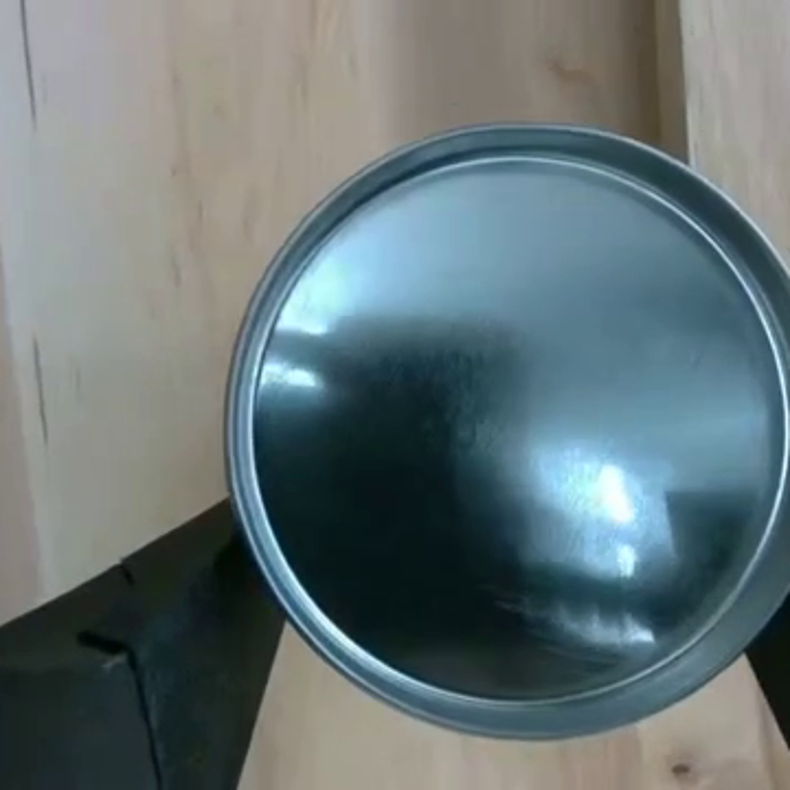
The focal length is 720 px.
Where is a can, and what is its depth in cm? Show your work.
Position in the image: (529, 422)
Endpoints: (527, 126), (527, 738)
Size in the image = 738 - 126 = 612 px
Real size ≈ 7.0 cm
Depth = focal length * real size / size in the image = 720 * 7.0 / 612 = 8.2 cm
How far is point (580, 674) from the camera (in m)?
0.079
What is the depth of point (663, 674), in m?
0.079
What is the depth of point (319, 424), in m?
0.083
